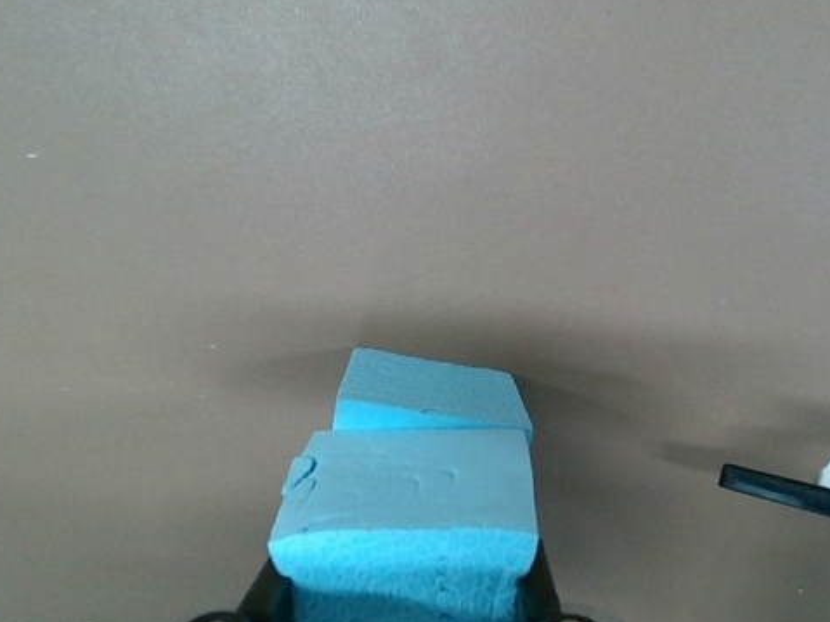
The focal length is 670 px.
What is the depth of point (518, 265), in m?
0.246
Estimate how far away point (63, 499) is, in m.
0.254
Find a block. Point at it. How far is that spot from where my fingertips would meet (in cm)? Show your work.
Where the fingertips would meet: at (410, 573), depth ~ 16.4 cm
Block: at (390, 390), depth ~ 20.8 cm
Ahead = object depth - fingertip depth = 20.8 - 16.4 = 4.4 cm
Right of the fingertips ~ -0.9 cm
Down from the fingertips ~ -4.0 cm
Total distance = sqrt(ahead**2 + right**2 + down**2) = sqrt(4.4**2 + (-0.9)**2 + (-4.0)**2) = 6.0 cm
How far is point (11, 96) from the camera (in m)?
0.223
